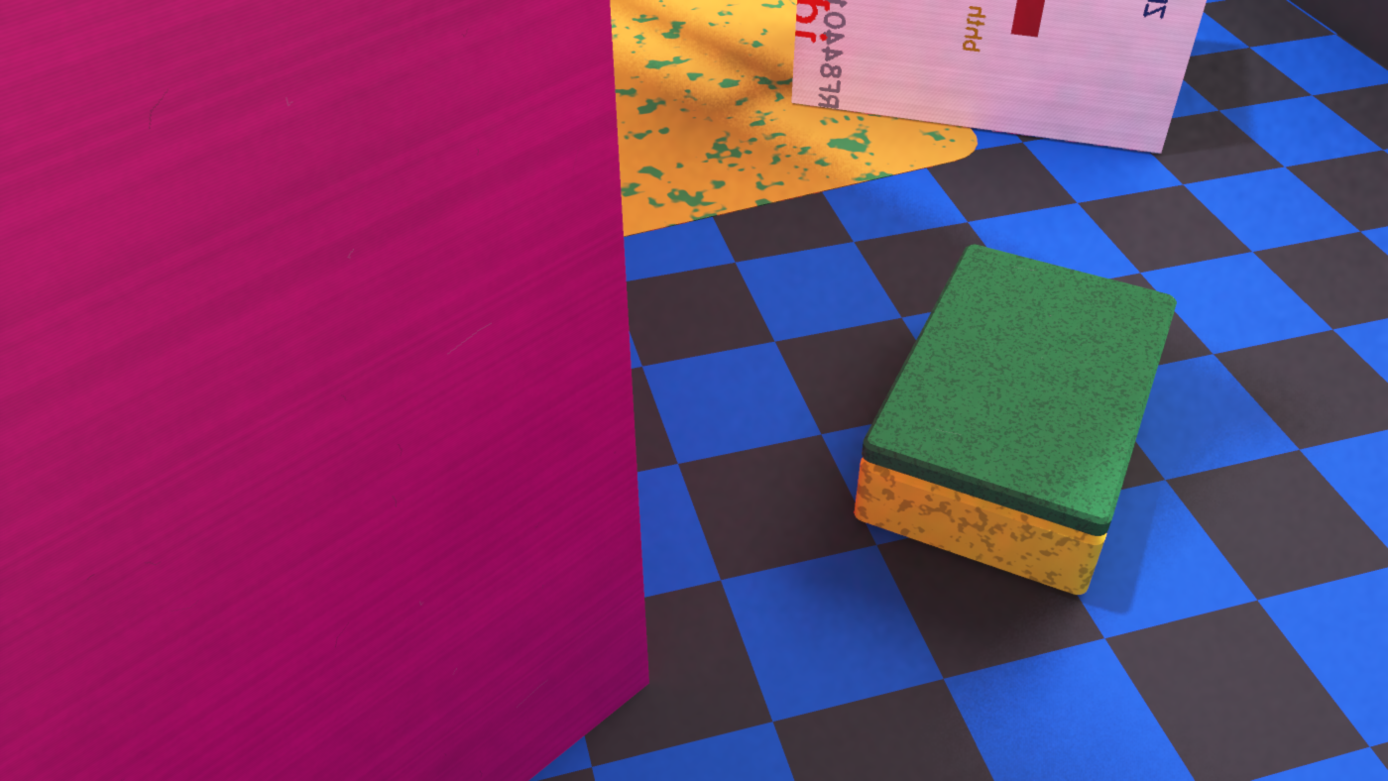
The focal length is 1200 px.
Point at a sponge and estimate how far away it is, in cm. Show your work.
Location: (1016, 416)
Edges: (900, 370), (1132, 447)
Size in pixels = sqrt((1132 - 900)^2 + (447 - 370)^2) = 244 px
Actual size ≈ 5.6 cm
Distance = focal length * actual size / size in pixels = 1200 * 5.6 / 244 = 27.5 cm
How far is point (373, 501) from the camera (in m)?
0.171
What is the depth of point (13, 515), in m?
0.132
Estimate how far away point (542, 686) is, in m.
0.230
